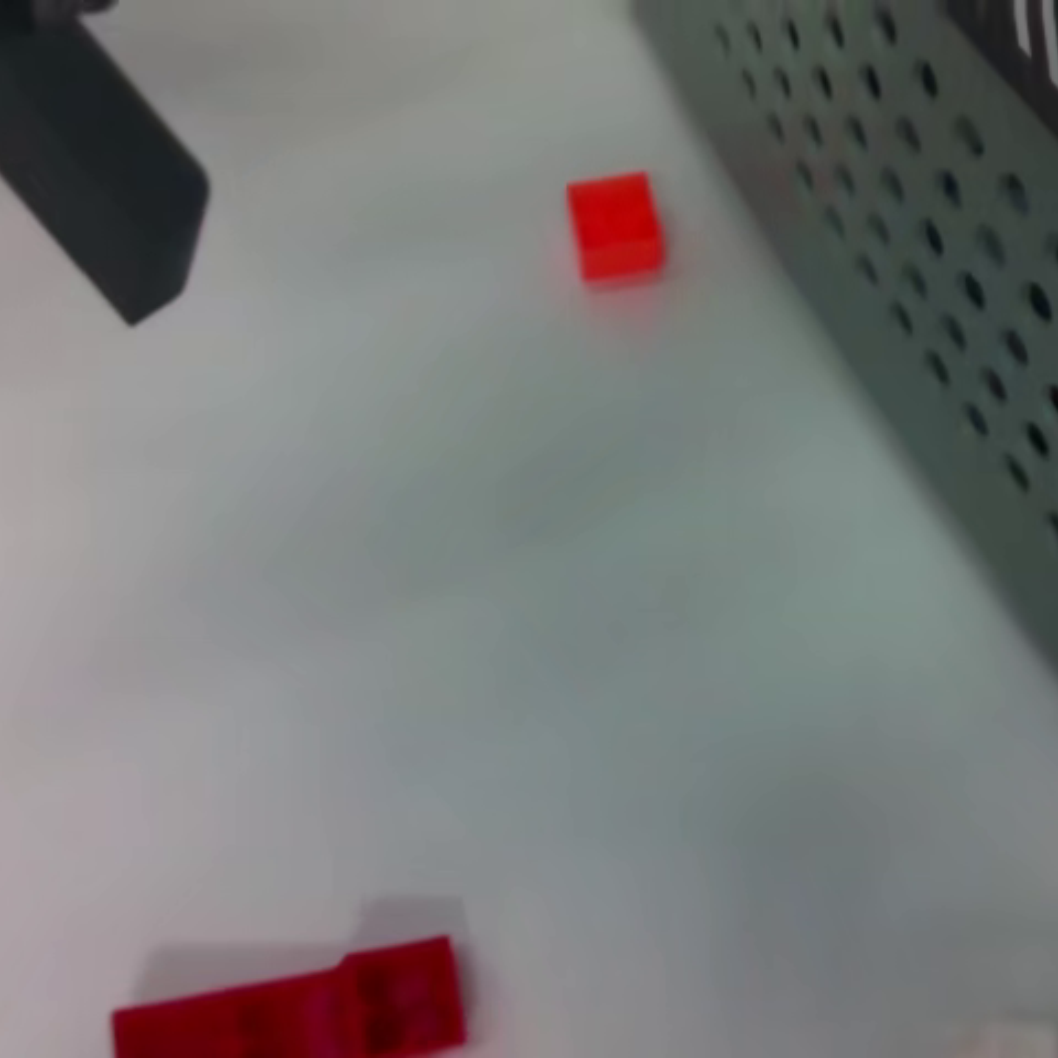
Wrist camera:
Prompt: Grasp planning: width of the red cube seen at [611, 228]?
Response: Roughly 1.6 centimetres

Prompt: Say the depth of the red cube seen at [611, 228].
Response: Roughly 24.5 centimetres

